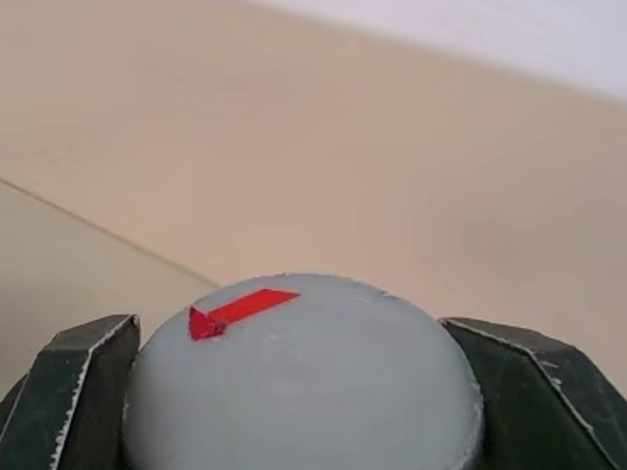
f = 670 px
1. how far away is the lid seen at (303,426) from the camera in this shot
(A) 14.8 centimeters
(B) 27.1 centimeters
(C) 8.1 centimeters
C
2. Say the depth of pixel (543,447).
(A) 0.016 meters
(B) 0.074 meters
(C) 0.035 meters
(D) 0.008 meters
B
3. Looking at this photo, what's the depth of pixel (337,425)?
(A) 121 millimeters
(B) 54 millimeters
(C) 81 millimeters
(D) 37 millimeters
C
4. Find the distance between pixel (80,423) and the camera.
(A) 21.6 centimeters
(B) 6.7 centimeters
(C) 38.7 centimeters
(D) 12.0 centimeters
B
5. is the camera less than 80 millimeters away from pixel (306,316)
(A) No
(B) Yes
A
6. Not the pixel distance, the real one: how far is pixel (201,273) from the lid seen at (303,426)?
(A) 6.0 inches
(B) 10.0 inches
B
